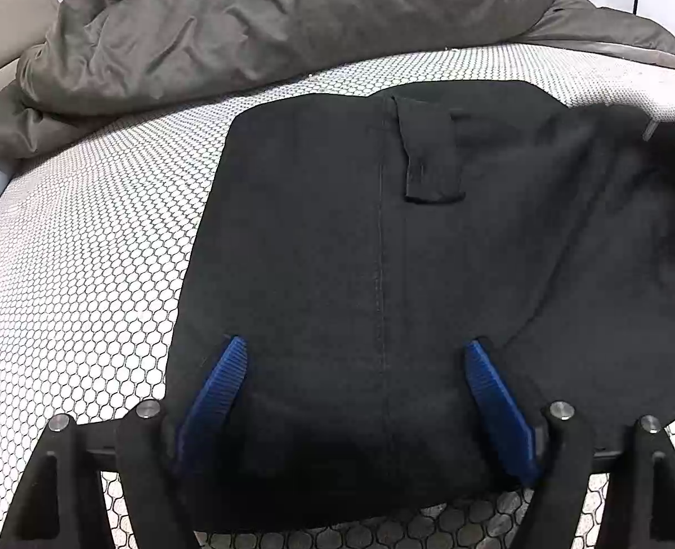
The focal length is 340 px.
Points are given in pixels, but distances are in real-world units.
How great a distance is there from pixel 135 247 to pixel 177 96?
0.943 ft

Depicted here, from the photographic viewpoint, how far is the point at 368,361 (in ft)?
0.458

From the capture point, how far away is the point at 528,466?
6.2cm

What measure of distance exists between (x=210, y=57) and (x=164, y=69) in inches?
2.82

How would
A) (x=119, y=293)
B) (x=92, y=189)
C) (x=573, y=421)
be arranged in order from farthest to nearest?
(x=92, y=189)
(x=119, y=293)
(x=573, y=421)

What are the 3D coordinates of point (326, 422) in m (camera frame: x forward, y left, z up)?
(0.129, 0.005, -0.058)

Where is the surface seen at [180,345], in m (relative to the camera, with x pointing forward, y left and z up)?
(0.157, 0.077, -0.036)

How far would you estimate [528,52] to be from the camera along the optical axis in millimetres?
406

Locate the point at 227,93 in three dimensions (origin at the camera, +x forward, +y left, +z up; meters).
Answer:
(0.412, 0.155, 0.245)

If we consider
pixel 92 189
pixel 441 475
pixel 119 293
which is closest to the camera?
pixel 441 475

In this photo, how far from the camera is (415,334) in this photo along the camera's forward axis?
0.143 metres

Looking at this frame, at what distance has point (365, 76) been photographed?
37.8cm

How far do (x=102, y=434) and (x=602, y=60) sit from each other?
2.498 feet

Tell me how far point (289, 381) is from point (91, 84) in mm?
526

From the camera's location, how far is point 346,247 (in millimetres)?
173

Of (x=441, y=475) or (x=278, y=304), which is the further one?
(x=278, y=304)

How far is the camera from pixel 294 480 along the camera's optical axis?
11.6 centimetres

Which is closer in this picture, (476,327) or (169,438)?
(169,438)

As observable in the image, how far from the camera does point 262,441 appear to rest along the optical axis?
0.127 m

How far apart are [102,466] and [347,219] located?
157 millimetres

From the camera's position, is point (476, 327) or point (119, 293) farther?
point (119, 293)

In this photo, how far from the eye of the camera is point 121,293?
20.5 cm

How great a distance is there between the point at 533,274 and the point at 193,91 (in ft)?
1.511
